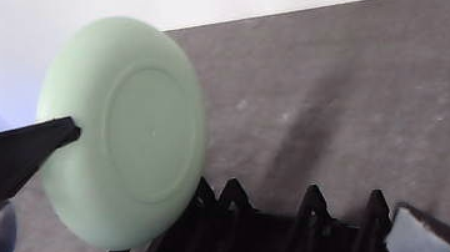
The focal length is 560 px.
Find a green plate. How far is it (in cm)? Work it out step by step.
Pixel: (118, 186)
Edges: (115, 17), (129, 248)
Span in pixels = sqrt((129 - 115)^2 + (248 - 17)^2) = 231 px
Real span ≈ 17.8 cm
Depth = focal length * real span / span in pixels = 560 * 17.8 / 231 = 43.2 cm
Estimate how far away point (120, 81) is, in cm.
41.7
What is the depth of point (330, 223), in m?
0.521
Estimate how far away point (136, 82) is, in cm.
43.0
